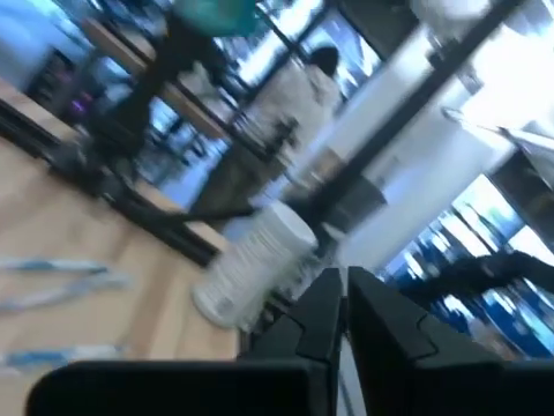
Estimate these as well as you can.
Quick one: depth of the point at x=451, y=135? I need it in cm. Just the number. 419.6
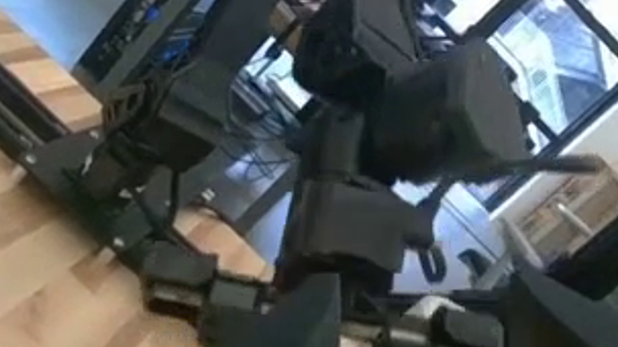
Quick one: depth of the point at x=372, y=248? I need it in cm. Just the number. 29.8
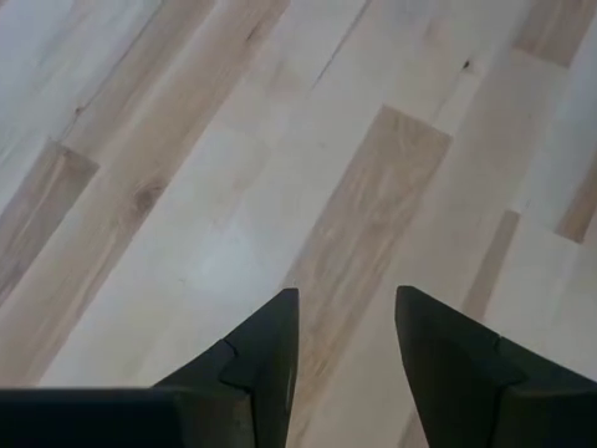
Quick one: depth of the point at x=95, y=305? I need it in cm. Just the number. 22.4
